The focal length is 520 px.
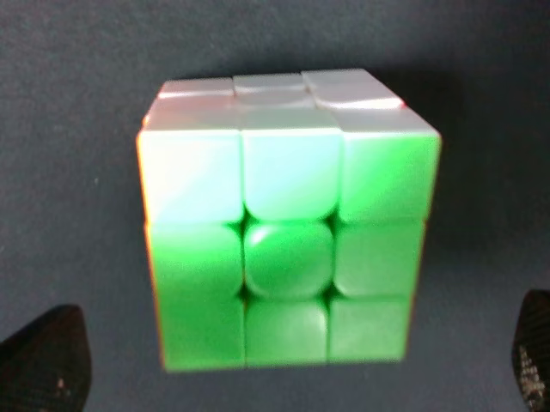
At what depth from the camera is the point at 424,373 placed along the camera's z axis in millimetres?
202

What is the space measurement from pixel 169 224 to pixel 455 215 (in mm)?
105

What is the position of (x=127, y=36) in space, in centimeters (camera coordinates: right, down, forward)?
(-3.9, -4.4, 13.9)

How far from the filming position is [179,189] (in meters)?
0.10

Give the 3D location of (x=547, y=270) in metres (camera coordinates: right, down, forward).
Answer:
(0.096, 0.024, 0.185)

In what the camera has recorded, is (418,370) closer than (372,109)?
No

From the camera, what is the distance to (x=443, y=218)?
17.2cm

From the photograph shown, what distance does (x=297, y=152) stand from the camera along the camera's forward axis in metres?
0.10

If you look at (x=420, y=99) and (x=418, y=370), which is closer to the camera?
(x=420, y=99)

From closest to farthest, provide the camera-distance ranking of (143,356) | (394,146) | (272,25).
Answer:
1. (394,146)
2. (272,25)
3. (143,356)

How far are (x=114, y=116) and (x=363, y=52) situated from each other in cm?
7.2

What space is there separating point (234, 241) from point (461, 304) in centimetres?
11.5

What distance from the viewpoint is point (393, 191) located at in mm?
104

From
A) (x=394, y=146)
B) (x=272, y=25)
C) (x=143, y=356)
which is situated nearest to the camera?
(x=394, y=146)

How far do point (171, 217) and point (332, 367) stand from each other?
0.387ft

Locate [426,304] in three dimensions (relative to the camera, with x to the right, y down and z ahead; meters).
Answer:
(0.054, 0.036, 0.187)

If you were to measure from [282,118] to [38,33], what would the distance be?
0.07 m

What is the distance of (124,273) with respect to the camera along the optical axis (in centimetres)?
17.1

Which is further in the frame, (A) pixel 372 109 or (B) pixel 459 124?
(B) pixel 459 124

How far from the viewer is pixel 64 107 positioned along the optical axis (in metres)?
0.15

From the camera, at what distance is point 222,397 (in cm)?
19.8

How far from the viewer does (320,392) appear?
0.661ft

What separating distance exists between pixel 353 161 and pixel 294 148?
0.47 inches
